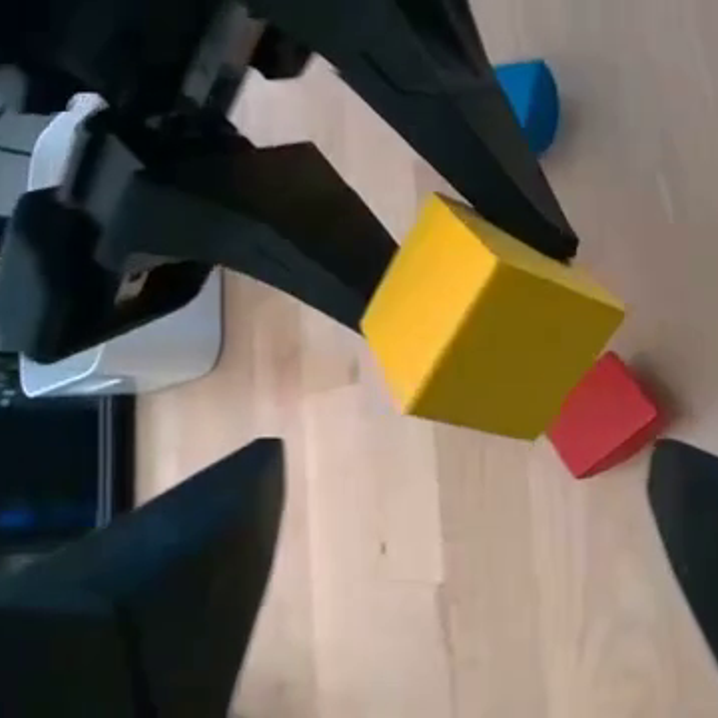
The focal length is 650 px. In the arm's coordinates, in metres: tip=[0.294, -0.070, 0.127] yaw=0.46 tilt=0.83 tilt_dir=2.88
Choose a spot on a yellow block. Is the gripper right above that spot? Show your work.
Yellow block: at (491, 322)
Where the gripper would land: (706, 474)
Error right in the image ≈ 0.012 m, after correcting for the viewing angle (in raw pixels, the point is left of the landing spot)
Error up in the image ≈ 0.023 m
Image right, in the arm's axes = (cos(yaw), sin(yaw)) = (cos(0.46), sin(0.46)) = (0.896, 0.444)
Image up, in the arm's axes = (-sin(yaw), cos(yaw)) = (-0.444, 0.896)
Move = error right × image right + error up × image up = 0.012 × (0.896, 0.444) + 0.023 × (-0.444, 0.896) = (0.001, 0.026) m
Goal = tip + move = (0.294, -0.070) + (0.001, 0.026) = (0.295, -0.044) m
Distance to move = √(0.001² + 0.026²) = 0.026 m
Lined up (within 0.02 m)? 0.026 ≥ 0.02, so no
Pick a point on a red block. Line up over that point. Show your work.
Red block: at (607, 425)
Where the gripper would land: (706, 474)
Error right in the image ≈ -0.026 m
Error up in the image ≈ 0.017 m
Image right, in the arm's axes = (cos(yaw), sin(yaw)) = (cos(0.46), sin(0.46)) = (0.896, 0.444)
Image up, in the arm's axes = (-sin(yaw), cos(yaw)) = (-0.444, 0.896)
Move = error right × image right + error up × image up = -0.026 × (0.896, 0.444) + 0.017 × (-0.444, 0.896) = (-0.031, 0.004) m
Goal = tip + move = (0.294, -0.070) + (-0.031, 0.004) = (0.263, -0.066) m
Distance to move = √((-0.031)² + 0.004²) = 0.031 m
Already lined up (within 0.02 m)? 0.031 ≥ 0.02, so no
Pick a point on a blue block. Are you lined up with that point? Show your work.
Blue block: at (527, 80)
Where the gripper would land: (706, 474)
Error right in the image ≈ -0.049 m
Error up in the image ≈ 0.155 m
Image right, in the arm's axes = (cos(yaw), sin(yaw)) = (cos(0.46), sin(0.46)) = (0.896, 0.444)
Image up, in the arm's axes = (-sin(yaw), cos(yaw)) = (-0.444, 0.896)
Move = error right × image right + error up × image up = -0.049 × (0.896, 0.444) + 0.155 × (-0.444, 0.896) = (-0.113, 0.117) m
Goal = tip + move = (0.294, -0.070) + (-0.113, 0.117) = (0.181, 0.047) m
Distance to move = √((-0.113)² + 0.117²) = 0.163 m
Lined up (within 0.02 m)? 0.163 ≥ 0.02, so no
